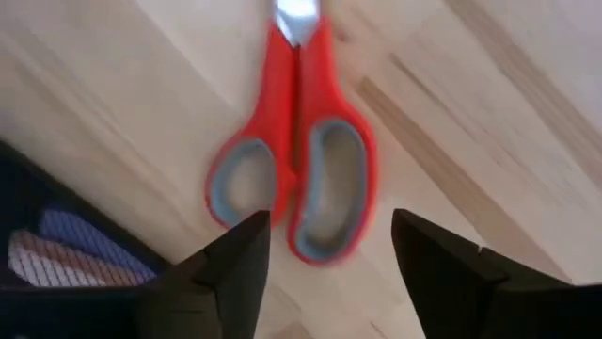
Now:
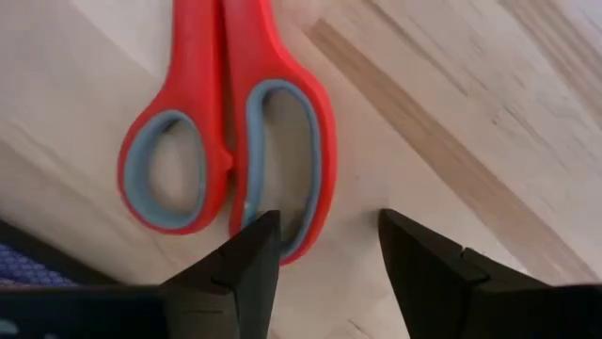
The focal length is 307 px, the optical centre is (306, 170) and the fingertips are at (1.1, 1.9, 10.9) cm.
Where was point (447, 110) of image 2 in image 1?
[459, 151]
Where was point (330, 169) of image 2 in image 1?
[370, 192]
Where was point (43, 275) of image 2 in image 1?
[122, 258]
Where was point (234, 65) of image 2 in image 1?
[301, 107]
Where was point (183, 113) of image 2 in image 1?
[261, 140]
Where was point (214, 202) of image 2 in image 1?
[279, 212]
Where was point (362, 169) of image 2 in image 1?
[393, 194]
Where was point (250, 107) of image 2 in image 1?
[313, 137]
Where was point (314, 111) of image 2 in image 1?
[362, 142]
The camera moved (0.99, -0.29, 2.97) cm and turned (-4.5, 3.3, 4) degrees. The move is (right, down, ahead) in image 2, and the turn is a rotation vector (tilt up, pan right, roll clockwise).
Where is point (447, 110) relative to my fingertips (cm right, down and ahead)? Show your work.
Match in image 1: (459, 151)
Lens distortion: small, but the point shifts too little to triangulate reliably
Depth by eye ≈ 9.7 cm
Right of the camera = (x − centre x) × depth ÷ focal length = (447 − 306) × 9.7 ÷ 307 = 4.5 cm
Down from the camera = (y − centre y) × depth ÷ focal length = (110 − 170) × 9.7 ÷ 307 = -1.9 cm
From the fingertips = (right, down, depth) − fingertips = (4.5, -1.9, 9.7) − (1.1, 1.9, 10.9) = (3.4, -3.8, -1.2) cm
Would the fingertips close on that exact spot? no
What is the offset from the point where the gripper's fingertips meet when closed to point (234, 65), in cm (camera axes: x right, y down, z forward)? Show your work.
Match in image 1: (301, 107)
Lens distortion: small
Without the rotation = (301, 107) rotated by (4.5, -3.3, -4) degrees = (278, 82)
Disparity in x = 278 − 234 = 44 px
Pixels from centre = 278 − 306 = -28 px
Depth = (focal length × move right − pixels from centre × move ahead) ÷ disparity = (307 × 0.99 − (-28) × 2.97) ÷ 44 = (303.93 − (-83.16)) ÷ 44 = 387.09 ÷ 44 = 8.8 cm
Right of the camera = (x − centre x) × depth ÷ focal length = (234 − 306) × 8.8 ÷ 307 = -2.1 cm
Down from the camera = (y − centre y) × depth ÷ focal length = (65 − 170) × 8.8 ÷ 307 = -3.0 cm
From the fingertips = (right, down, depth) − fingertips = (-2.1, -3.0, 8.8) − (1.1, 1.9, 10.9) = (-3.2, -4.9, -2.1) cm
Would the fingertips close on that exact spot? no
